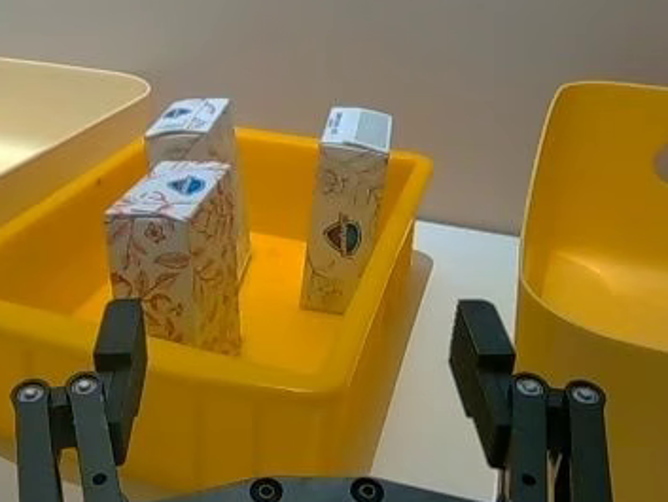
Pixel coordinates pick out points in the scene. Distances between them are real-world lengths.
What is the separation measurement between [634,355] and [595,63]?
12.22 inches

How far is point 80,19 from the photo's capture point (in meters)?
0.549

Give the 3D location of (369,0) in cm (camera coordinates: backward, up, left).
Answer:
(-48.6, 16.6, -2.4)

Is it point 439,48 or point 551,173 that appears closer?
point 551,173

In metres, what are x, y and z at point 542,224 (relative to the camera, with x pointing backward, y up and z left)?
(-0.465, 0.017, -0.124)

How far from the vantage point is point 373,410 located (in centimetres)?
35.8

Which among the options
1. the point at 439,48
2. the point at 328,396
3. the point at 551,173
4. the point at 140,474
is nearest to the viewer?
the point at 328,396

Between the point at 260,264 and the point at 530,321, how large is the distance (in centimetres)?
25.4

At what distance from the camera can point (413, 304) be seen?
0.447 m

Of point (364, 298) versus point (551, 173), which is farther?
point (551, 173)

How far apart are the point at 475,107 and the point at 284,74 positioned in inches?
5.31

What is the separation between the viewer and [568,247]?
0.490 m

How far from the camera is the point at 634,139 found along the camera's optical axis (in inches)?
18.01

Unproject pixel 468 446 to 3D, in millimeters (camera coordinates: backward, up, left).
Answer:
(-346, -85, -58)

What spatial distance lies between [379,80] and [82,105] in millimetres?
238

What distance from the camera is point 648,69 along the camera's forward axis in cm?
46.4

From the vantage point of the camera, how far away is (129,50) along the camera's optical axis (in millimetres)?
550

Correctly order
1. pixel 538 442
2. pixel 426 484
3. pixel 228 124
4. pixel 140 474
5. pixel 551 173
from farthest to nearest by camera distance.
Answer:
pixel 551 173
pixel 228 124
pixel 426 484
pixel 140 474
pixel 538 442

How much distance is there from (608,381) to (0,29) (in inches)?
21.38

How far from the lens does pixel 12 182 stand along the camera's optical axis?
1.244 feet

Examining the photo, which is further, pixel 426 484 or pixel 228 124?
pixel 228 124

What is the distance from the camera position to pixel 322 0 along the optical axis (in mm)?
494

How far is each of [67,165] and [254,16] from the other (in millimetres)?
176
